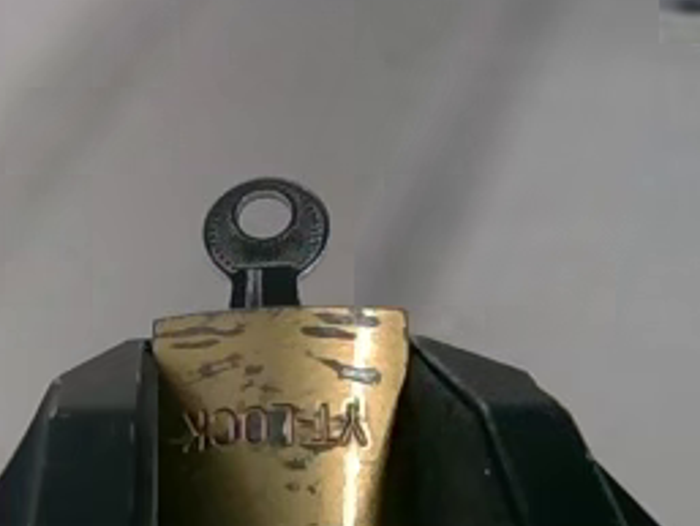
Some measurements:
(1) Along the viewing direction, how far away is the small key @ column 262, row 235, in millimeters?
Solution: 112
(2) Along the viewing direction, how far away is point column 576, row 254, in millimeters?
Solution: 238
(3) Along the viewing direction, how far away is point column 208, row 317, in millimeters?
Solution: 93
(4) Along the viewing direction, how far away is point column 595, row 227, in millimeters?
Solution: 242
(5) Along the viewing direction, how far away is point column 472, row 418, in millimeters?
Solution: 81
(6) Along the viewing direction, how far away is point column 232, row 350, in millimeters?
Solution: 91
